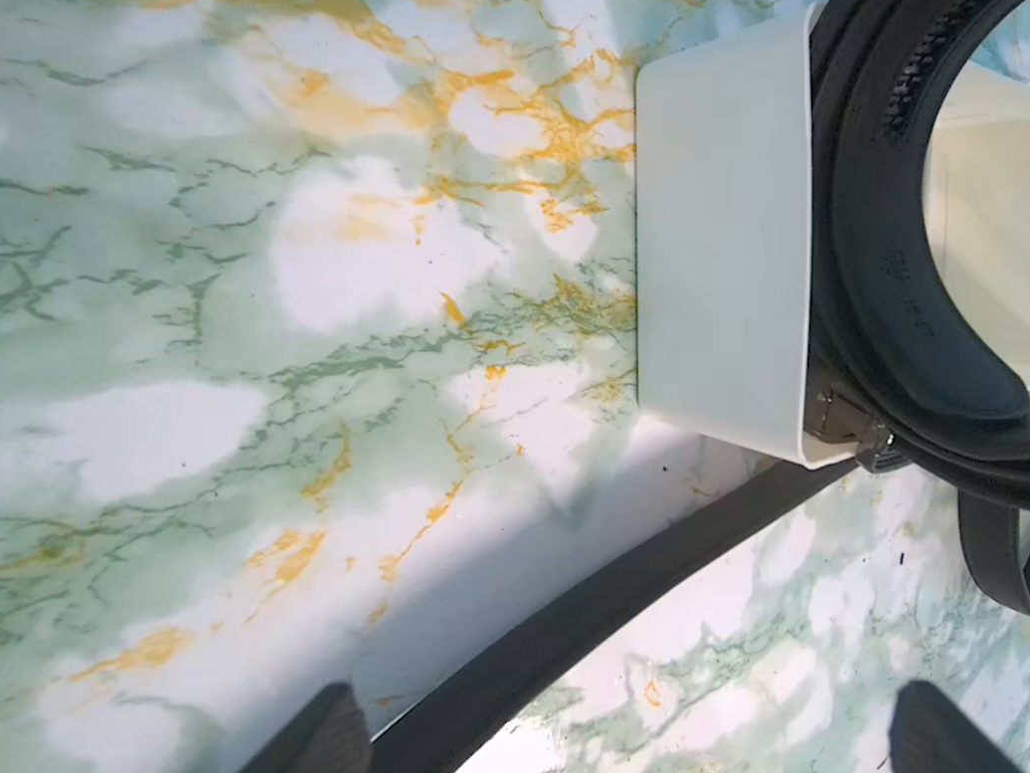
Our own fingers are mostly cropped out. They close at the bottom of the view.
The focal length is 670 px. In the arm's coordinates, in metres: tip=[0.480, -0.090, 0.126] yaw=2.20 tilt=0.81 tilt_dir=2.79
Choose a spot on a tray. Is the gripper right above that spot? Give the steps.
Tray: at (727, 243)
Spot straight below the gripper: (350, 528)
Error right in the image ~ 0.095 m
Error up in the image ~ 0.072 m
Image right, in the arm's axes = (cos(yaw), sin(yaw)) = (cos(2.20), sin(2.20)) = (-0.589, 0.808)
Image up, in the arm's axes = (-sin(yaw), cos(yaw)) = (-0.808, -0.589)
Move = error right * image right + error up * image up = 0.095 * (-0.589, 0.808) + 0.072 * (-0.808, -0.589) = (-0.114, 0.034) m
Goal = tip + move = (0.480, -0.090) + (-0.114, 0.034) = (0.366, -0.056) m
Length of the move = sqrt((-0.114)**2 + 0.034**2) = 0.119 m
Lined up (within 0.02 m)? 0.119 >= 0.02, so no
